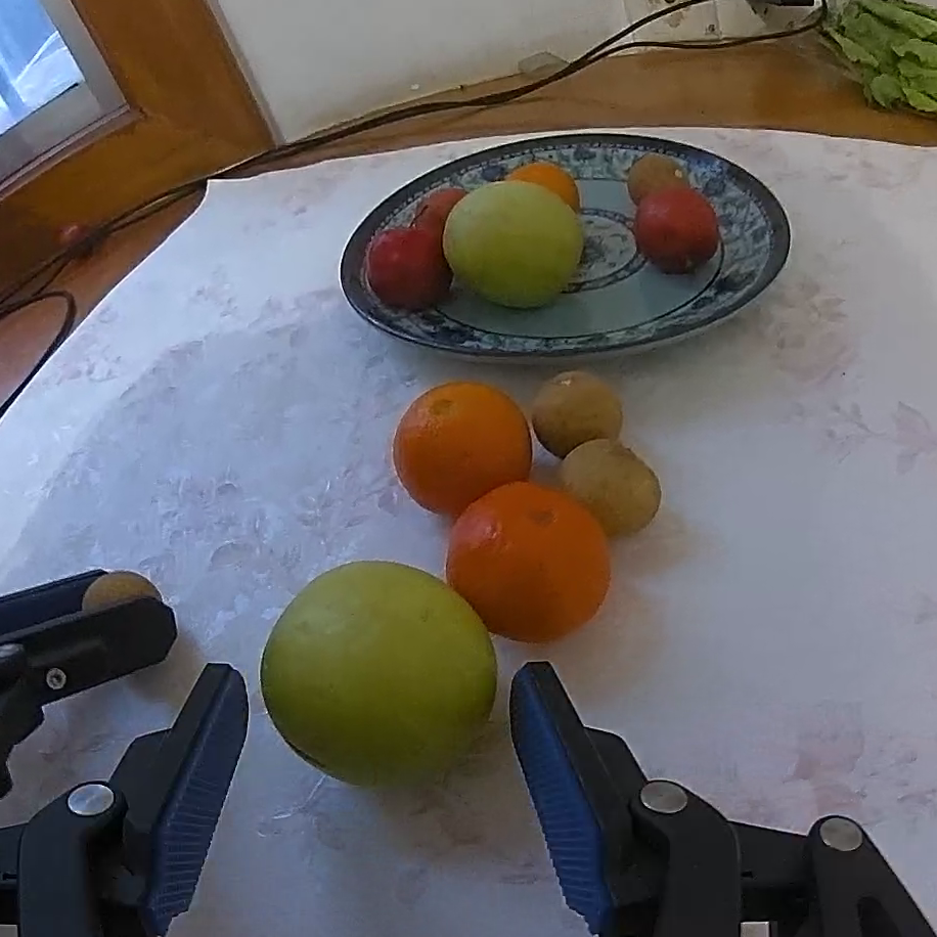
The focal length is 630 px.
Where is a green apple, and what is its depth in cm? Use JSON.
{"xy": [377, 661], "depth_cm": 10.4}
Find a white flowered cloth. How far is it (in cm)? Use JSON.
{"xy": [905, 596], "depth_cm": 11.2}
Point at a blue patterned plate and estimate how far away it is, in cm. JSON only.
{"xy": [622, 306], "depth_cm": 19.5}
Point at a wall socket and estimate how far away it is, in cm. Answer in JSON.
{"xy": [718, 24], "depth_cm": 37.5}
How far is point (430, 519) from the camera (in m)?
0.174
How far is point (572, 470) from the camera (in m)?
0.144
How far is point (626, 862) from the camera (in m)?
0.067
